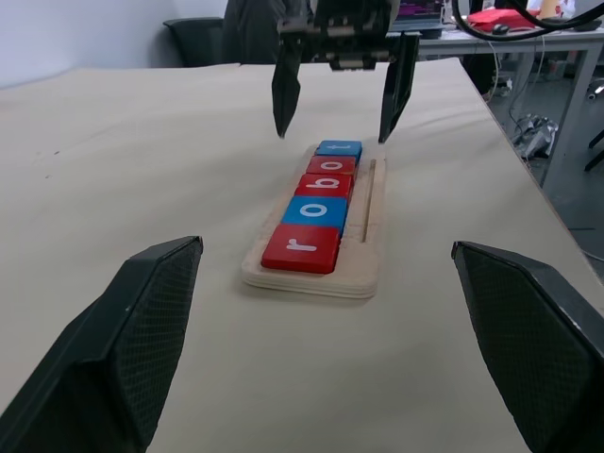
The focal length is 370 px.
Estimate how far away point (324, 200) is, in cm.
19.6
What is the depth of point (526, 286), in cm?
7.0
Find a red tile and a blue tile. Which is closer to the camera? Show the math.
Red tile: at (298, 247), depth ≈ 16.1 cm
Blue tile: at (319, 211), depth ≈ 18.6 cm
Comparison: 16.1 < 18.6
Closer to the camera: red tile
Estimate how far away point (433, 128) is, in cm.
31.4
